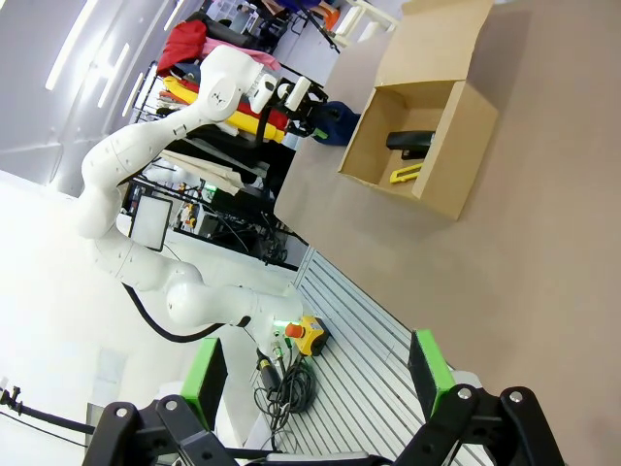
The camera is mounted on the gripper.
What's the depth to the spot at pixel (122,432) (centimetres)? Digits only.
Answer: 7.6
Please determine whether the spot at pixel (58,266) is closer to the camera than the spot at pixel (606,219).
Answer: nope
Work out how far the spot at pixel (59,22) is from the spot at pixel (157,199). Use centimetres. Digits only.
Answer: 243.6
Find the depth of the spot at pixel (119,429). Use centimetres. Digits only.
Answer: 7.6
Please determine how far apart the spot at pixel (122,432) and the spot at pixel (580,328) are. Use centimetres. Digits only.
Answer: 38.6
I'm trying to figure out how much farther back the spot at pixel (59,22) is than the spot at pixel (157,199). Any idea (centimetres)? Digits only.
Answer: 83.6
Is the spot at pixel (580,328) out past 20 centimetres from the camera?
Answer: yep
What's the 3D distance the spot at pixel (58,266) to the spot at pixel (119,429) (centimetres)? Digits only.
Answer: 209.2
